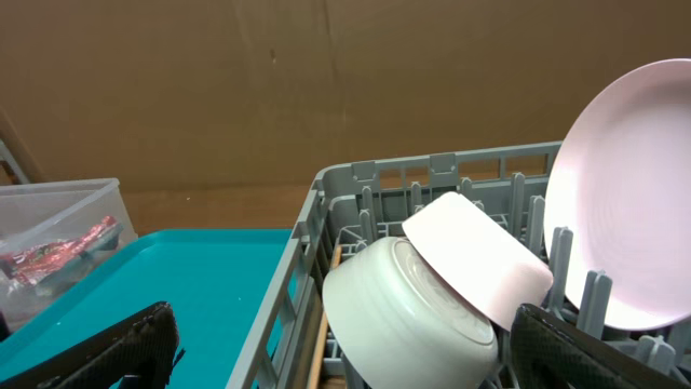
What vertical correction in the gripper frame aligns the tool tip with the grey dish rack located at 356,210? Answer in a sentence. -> It's 0.135 m down.
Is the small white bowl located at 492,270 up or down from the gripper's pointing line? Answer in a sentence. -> Shift down.
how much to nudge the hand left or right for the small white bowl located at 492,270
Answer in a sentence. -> That's 0.094 m to the right.
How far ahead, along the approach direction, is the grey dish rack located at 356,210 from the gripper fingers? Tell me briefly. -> The grey dish rack: 0.327 m.
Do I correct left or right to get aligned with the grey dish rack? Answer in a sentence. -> It's right for the grey dish rack.
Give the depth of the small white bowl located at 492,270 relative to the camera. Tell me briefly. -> Around 0.220 m.
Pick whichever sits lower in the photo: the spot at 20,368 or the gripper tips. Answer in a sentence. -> In the photo, the spot at 20,368 appears lower than the gripper tips.
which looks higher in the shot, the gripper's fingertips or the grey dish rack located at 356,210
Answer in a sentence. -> In the shot, the grey dish rack located at 356,210 appears higher than the gripper's fingertips.
